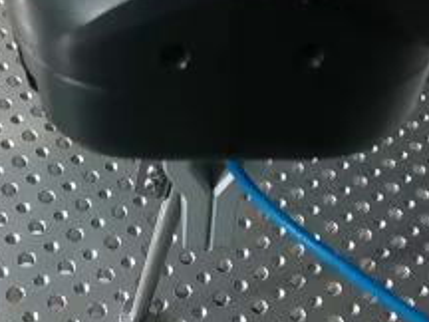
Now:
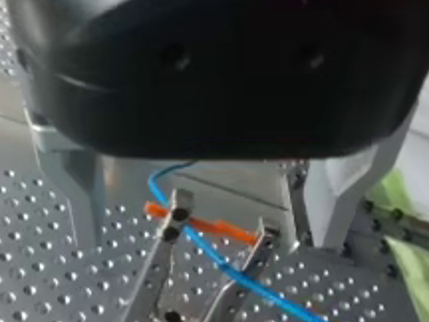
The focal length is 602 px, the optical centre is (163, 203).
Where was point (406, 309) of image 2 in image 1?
out of view
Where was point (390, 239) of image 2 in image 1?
out of view
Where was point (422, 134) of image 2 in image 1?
out of view
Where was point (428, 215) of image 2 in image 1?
out of view
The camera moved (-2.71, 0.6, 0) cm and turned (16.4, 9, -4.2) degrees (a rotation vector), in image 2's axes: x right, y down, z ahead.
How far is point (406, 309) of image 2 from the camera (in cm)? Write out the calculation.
Match in image 1: out of view, so can't triangulate
Depth ≈ 44.6 cm
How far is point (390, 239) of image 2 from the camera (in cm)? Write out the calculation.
Match in image 1: out of view, so can't triangulate
Depth ≈ 51.3 cm
